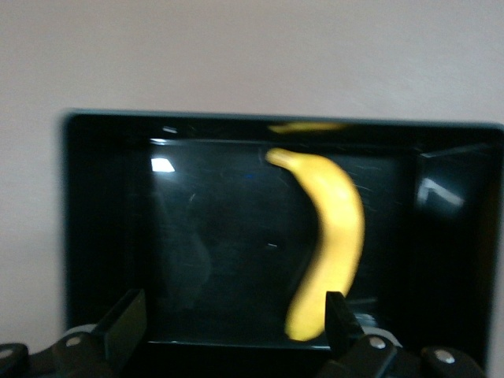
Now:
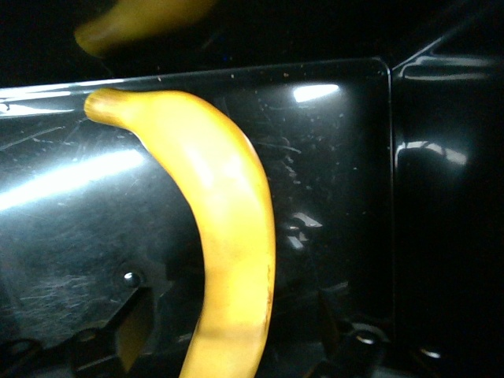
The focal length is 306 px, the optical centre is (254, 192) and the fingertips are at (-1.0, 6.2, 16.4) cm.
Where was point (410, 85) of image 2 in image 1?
[431, 161]
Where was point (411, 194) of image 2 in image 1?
[424, 217]
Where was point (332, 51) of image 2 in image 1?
[393, 143]
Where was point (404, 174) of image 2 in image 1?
[421, 206]
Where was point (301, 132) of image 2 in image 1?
[372, 181]
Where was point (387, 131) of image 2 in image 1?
[414, 184]
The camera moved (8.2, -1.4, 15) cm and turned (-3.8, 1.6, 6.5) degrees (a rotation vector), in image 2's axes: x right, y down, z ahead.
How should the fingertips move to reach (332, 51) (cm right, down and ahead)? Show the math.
Same point in image 1: (393, 143)
Lens distortion: small
Without the rotation = (393, 143) rotated by (3.8, -1.6, -6.5) degrees = (377, 108)
Disparity in y = 108 − 51 = 57 px
Pixels from centre = 108 − 192 = -84 px
Depth = (focal length × move down − pixels from centre × move ahead) ÷ disparity = (306 × (-1.4) − (-84) × 15) ÷ 57 = (-428.4 − (-1260)) ÷ 57 = 831.6 ÷ 57 = 14.6 cm
Right of the camera = (x − centre x) × depth ÷ focal length = (332 − 254) × 14.6 ÷ 306 = 3.7 cm
Down from the camera = (y − centre y) × depth ÷ focal length = (51 − 192) × 14.6 ÷ 306 = -6.7 cm
Offset = (right, down, depth) − fingertips = (3.7, -6.7, 14.6) − (-1.0, 6.2, 16.4) = (4.7, -12.9, -1.8) cm
Would closing now pinch that exact spot? no
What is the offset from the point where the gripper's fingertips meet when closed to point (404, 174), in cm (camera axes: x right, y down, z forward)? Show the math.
Same point in image 1: (421, 206)
Lens distortion: small
Without the rotation = (421, 206) rotated by (3.8, -1.6, -6.5) degrees = (410, 167)
Disparity in y = 167 − 174 = -7 px, too small to triangulate
Depth by eye ≈ 15.8 cm
Right of the camera = (x − centre x) × depth ÷ focal length = (404 − 254) × 15.8 ÷ 306 = 7.7 cm
Down from the camera = (y − centre y) × depth ÷ focal length = (174 − 192) × 15.8 ÷ 306 = -0.9 cm
Offset = (right, down, depth) − fingertips = (7.7, -0.9, 15.8) − (-1.0, 6.2, 16.4) = (8.7, -7.1, -0.6) cm
Would closing now pinch that exact spot? no
